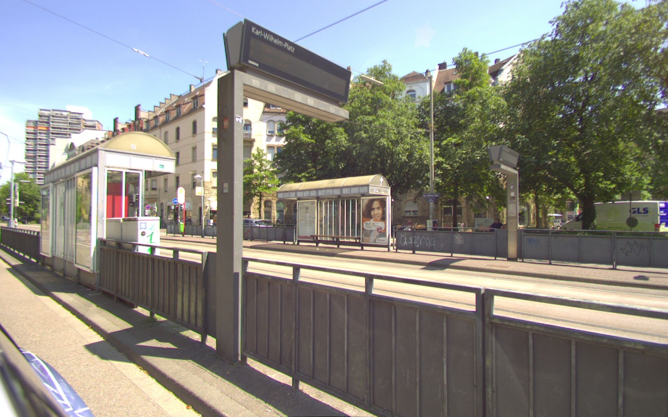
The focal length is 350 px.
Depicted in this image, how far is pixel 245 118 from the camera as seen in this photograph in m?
3.36

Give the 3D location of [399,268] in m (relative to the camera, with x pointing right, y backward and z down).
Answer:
(2.10, -10.25, 1.74)

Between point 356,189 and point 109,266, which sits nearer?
point 109,266

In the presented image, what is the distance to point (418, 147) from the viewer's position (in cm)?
2304

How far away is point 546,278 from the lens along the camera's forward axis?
8242mm

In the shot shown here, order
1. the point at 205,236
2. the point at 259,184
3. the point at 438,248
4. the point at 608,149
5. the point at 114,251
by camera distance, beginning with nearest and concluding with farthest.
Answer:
the point at 114,251 < the point at 438,248 < the point at 608,149 < the point at 205,236 < the point at 259,184

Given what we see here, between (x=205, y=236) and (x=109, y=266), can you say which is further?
(x=205, y=236)

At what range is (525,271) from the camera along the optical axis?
337 inches

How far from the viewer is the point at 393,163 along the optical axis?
2312cm

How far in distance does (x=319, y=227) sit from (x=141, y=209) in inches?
385

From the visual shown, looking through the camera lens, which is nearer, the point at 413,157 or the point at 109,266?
the point at 109,266

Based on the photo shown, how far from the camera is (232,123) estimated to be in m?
3.19

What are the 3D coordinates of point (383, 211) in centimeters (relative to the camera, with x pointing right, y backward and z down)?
(213, -1349, 15)

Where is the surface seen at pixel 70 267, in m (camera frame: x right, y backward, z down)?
(-5.59, -7.51, 1.27)

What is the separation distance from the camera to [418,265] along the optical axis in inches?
411

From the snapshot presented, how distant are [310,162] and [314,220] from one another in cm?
1411

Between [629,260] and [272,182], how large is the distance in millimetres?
35913

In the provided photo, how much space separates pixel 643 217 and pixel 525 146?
10.1m

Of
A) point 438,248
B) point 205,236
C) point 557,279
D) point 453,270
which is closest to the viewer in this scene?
point 557,279

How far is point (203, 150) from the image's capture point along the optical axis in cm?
4417

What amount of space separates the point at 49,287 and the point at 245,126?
6372 mm

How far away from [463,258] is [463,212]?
30958 mm

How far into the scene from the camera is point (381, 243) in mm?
13441
